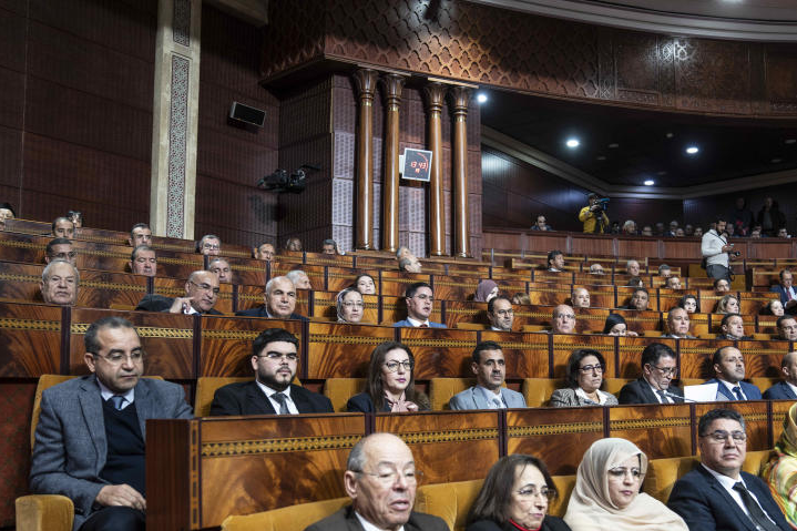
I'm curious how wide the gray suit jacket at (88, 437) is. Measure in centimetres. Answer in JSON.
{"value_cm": 46.4}
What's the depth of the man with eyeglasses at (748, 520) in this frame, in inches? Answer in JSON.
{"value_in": 160.8}
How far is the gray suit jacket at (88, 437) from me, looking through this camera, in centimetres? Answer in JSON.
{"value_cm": 386.8}
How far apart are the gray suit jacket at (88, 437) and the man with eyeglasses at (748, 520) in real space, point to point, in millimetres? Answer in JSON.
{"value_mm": 2876}
